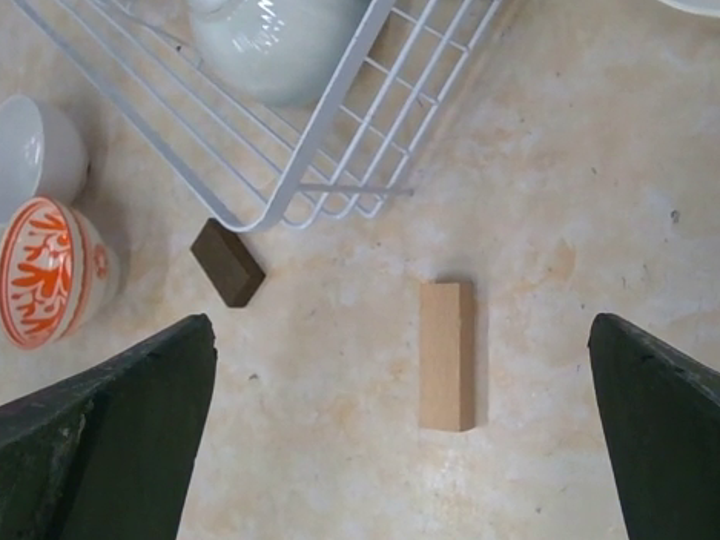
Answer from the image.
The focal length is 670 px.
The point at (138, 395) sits 11.1cm from the camera.
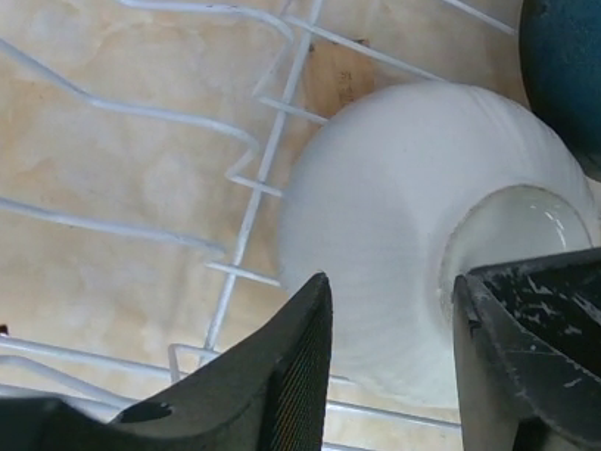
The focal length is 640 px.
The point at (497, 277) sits 16.3cm from the camera.
